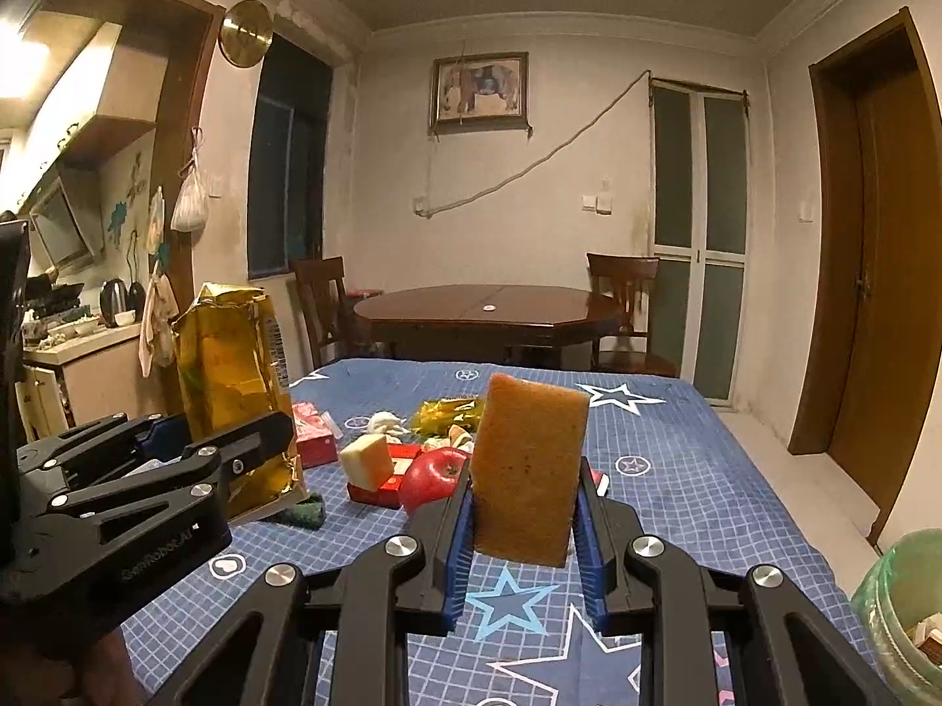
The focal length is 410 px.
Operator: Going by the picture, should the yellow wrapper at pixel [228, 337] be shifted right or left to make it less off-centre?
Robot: Right
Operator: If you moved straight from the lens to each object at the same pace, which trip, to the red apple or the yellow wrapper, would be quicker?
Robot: The yellow wrapper
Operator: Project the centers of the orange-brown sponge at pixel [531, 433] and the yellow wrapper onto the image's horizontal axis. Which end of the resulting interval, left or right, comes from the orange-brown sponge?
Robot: Right
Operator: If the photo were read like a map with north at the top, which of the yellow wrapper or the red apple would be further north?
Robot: The yellow wrapper
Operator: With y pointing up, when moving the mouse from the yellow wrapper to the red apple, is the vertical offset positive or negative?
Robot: Negative
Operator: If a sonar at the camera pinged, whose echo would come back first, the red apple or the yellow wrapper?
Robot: The yellow wrapper
